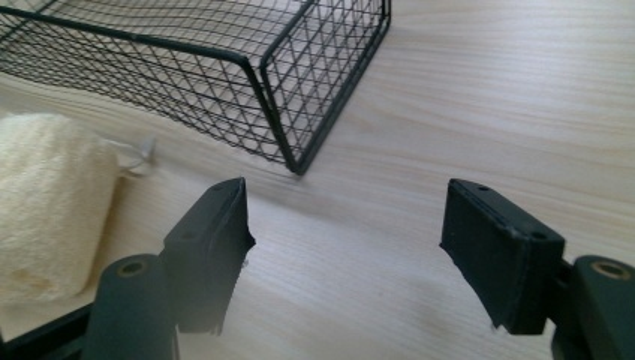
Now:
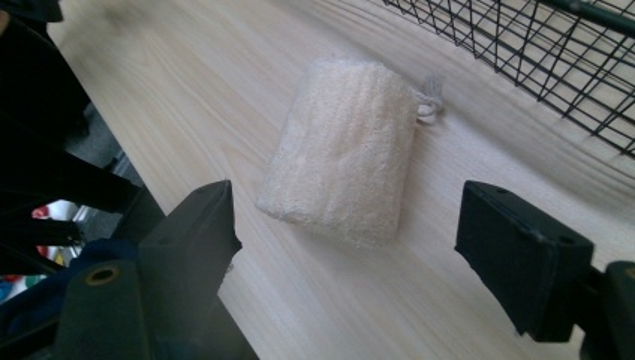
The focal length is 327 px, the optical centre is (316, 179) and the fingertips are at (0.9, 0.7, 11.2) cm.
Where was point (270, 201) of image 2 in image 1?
out of view
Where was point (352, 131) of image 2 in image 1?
[13, 161]
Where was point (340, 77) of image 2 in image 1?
[11, 124]
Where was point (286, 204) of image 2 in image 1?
out of view
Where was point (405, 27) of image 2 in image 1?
[113, 108]
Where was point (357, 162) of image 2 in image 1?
[13, 186]
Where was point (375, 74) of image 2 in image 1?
[49, 120]
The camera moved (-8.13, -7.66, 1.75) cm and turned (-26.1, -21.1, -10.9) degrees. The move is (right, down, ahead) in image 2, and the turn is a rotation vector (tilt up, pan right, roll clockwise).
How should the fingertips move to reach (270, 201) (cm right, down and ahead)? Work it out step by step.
Match in image 1: out of view, so can't triangulate
Depth ~ 13.9 cm
Right of the camera = (x - centre x) * depth / focal length = (270 - 316) * 13.9 / 327 = -2.0 cm
Down from the camera = (y - centre y) * depth / focal length = (201 - 179) * 13.9 / 327 = 0.9 cm
Offset = (right, down, depth) - fingertips = (-2.0, 0.9, 13.9) - (0.9, 0.7, 11.2) = (-2.9, 0.2, 2.7) cm
If I closed now, would that point be between the fingertips? no
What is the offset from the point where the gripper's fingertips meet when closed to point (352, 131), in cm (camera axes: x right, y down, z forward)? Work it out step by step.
Match in image 1: (13, 161)
Lens distortion: small
Corrected for the turn = (13, 161) rotated by (26.1, 21.1, 10.9) degrees = (179, -26)
Parallax in x = 179 - 352 = -173 px
Pixels from centre = 179 - 316 = -137 px
Depth = (focal length * move right - pixels from centre * move ahead) / parallax = (327 * (-8.13) - (-137) * 1.75) / (-173) = (-2658.51 - (-239.75)) / (-173) = -2418.76 / (-173) = 14.0 cm
Right of the camera = (x - centre x) * depth / focal length = (352 - 316) * 14.0 / 327 = 1.5 cm
Down from the camera = (y - centre y) * depth / focal length = (131 - 179) * 14.0 / 327 = -2.1 cm
Offset = (right, down, depth) - fingertips = (1.5, -2.1, 14.0) - (0.9, 0.7, 11.2) = (0.6, -2.8, 2.8) cm
If I closed now, would that point be between the fingertips? no
